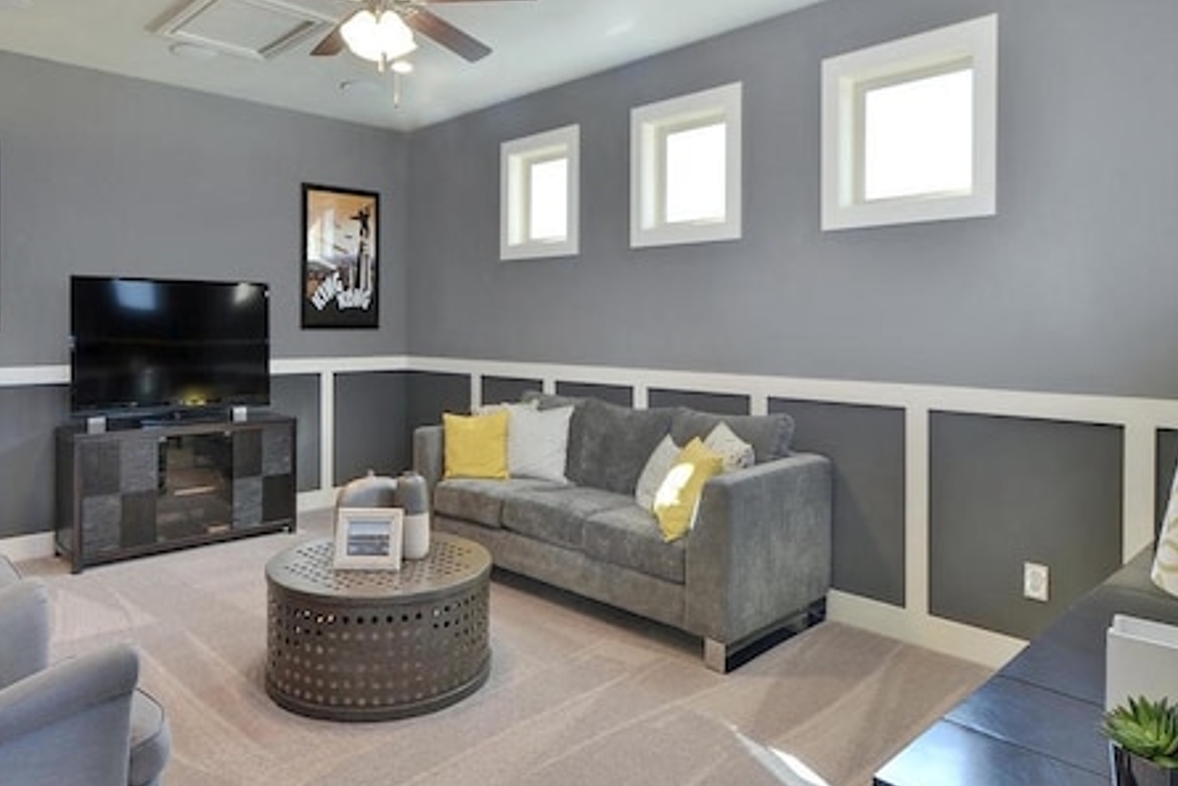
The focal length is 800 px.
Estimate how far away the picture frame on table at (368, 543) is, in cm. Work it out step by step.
Opposite edges: (333, 539), (403, 539)
Physical span ≈ 25.4 cm
Span in the image = 403 − 333 = 70 px
Depth = focal length × physical span ÷ span in the image = 800 × 25.4 ÷ 70 = 290.3 cm
